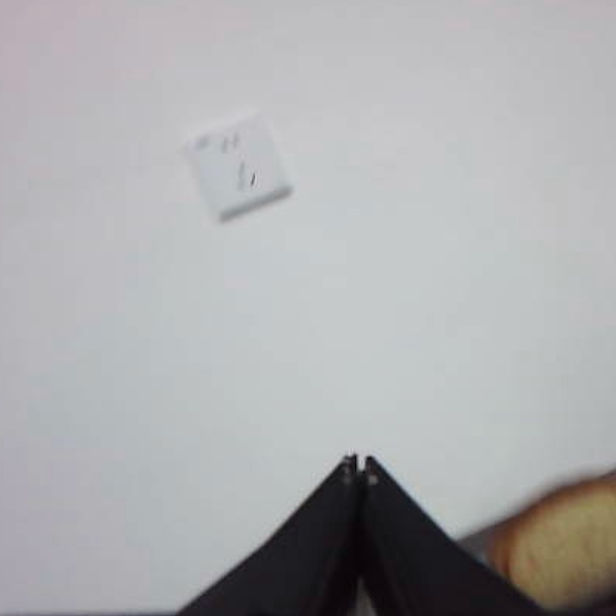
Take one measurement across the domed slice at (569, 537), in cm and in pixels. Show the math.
Real span ≈ 6.6 cm
Opposite edges: (545, 495), (602, 593)
Apparent span = √((602 − 545)² + (593 − 495)²) = 113 px
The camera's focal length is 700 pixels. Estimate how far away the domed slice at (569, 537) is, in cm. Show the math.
Distance = focal length × real span ÷ apparent span = 700 × 6.6 ÷ 113 = 40.9 cm
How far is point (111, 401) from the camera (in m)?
0.73
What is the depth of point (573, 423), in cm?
83.7
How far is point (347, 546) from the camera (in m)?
0.10
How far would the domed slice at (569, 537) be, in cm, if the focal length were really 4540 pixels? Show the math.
Distance = focal length × real span ÷ apparent span = 4540 × 6.6 ÷ 113 = 265.2 cm
